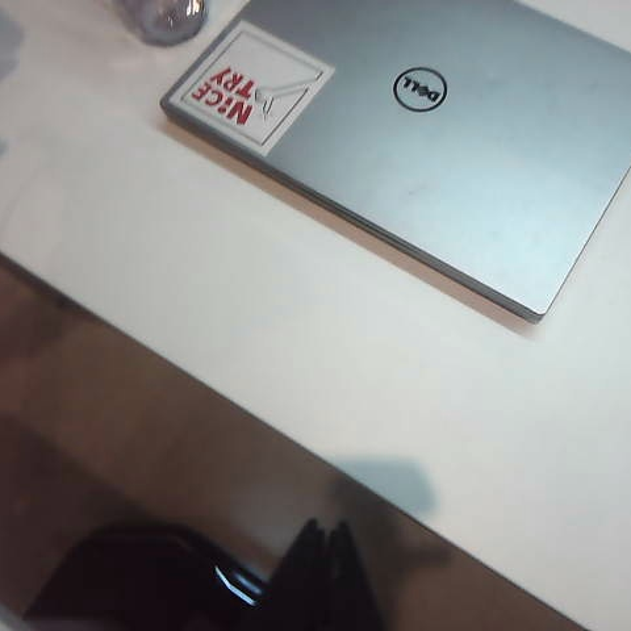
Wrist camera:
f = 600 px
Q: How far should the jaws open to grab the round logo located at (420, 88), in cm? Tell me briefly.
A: Best guess: 3.9 centimeters.
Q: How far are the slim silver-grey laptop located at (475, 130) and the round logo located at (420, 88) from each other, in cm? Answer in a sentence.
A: I'd say 5.5 centimeters.
